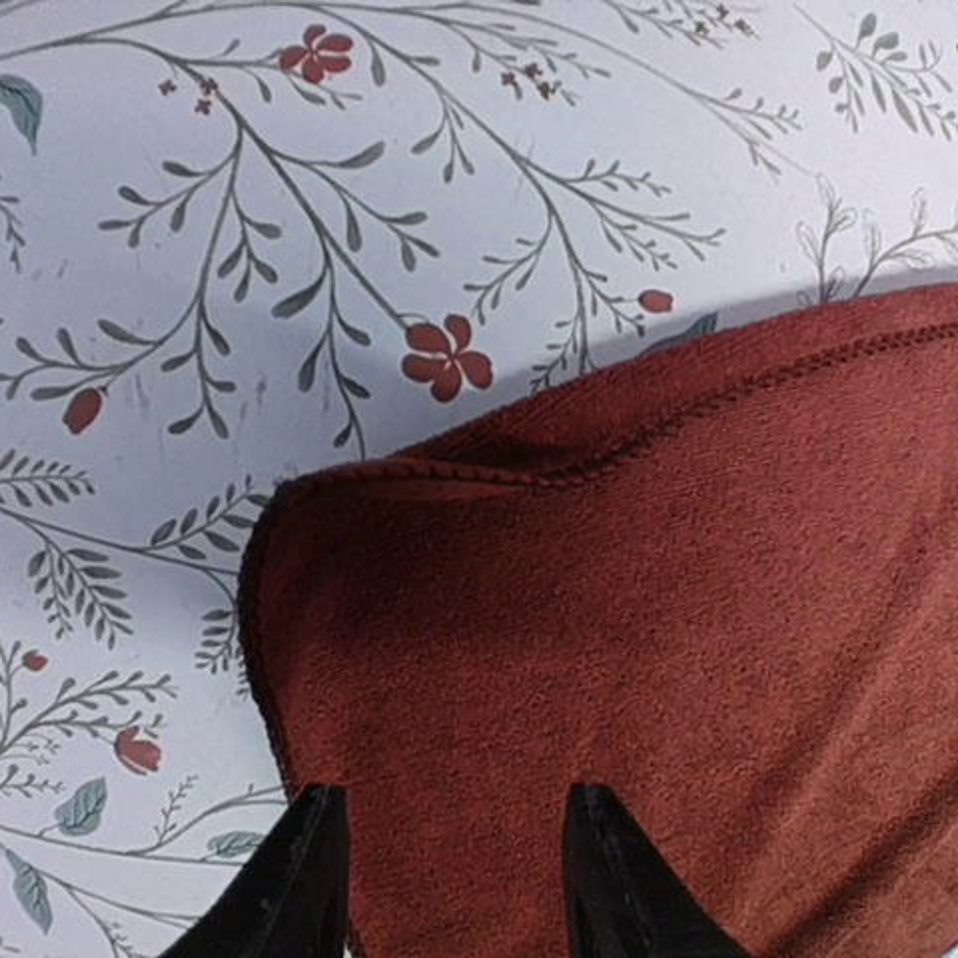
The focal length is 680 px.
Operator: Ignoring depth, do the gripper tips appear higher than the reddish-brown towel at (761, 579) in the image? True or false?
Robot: False.
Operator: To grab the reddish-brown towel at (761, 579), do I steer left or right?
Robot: Right.
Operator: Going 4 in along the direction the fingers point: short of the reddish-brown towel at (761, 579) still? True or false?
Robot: False.
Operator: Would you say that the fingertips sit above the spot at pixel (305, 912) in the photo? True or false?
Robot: True.
